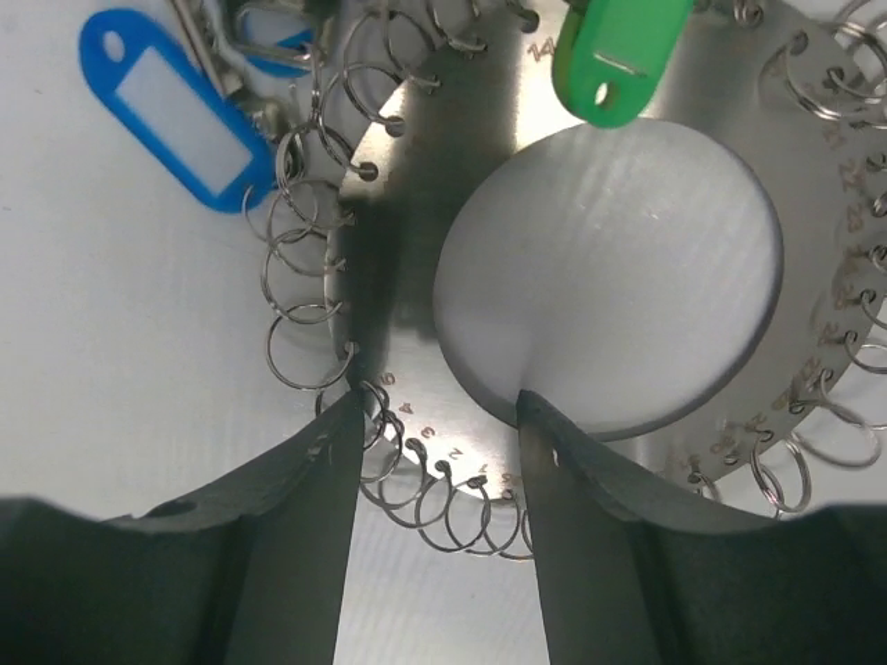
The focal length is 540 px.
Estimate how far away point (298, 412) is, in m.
0.155
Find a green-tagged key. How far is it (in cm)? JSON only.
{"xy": [614, 49], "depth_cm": 10.4}
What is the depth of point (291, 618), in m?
0.079
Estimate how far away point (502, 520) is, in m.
0.170
